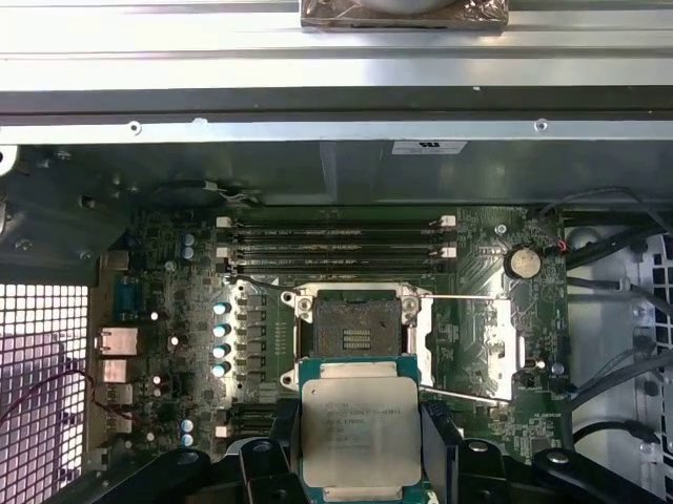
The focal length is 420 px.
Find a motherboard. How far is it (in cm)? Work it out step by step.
Pixel: (232, 294)
Endpoints: (100, 332), (567, 333)
Apparent span = √((567 − 100)² + (333 − 332)²) = 467 px
True span ≈ 30.3 cm
Distance from the camera = focal length × true span ÷ apparent span = 420 × 30.3 ÷ 467 = 27.3 cm
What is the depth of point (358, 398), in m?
0.152
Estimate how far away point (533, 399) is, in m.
0.277
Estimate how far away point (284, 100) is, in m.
0.140
